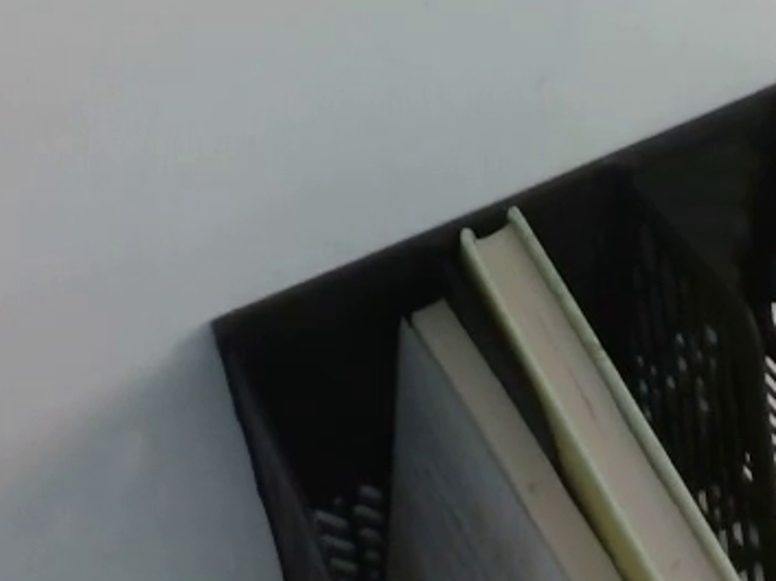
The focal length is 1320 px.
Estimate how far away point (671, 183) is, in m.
0.511
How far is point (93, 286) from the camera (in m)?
0.401
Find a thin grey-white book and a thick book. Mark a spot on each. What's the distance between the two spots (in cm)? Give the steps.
Thin grey-white book: at (478, 549), depth ≈ 47.4 cm
Thick book: at (608, 461), depth ≈ 41.6 cm
Offset in the image plane ≈ 5.9 cm
Depth offset = 47.4 - 41.6 = 5.8 cm
Straight-line distance = √(offset in the image plane² + depth offset²) = √(5.9² + 5.8²) = 8.3 cm
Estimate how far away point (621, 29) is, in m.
0.446
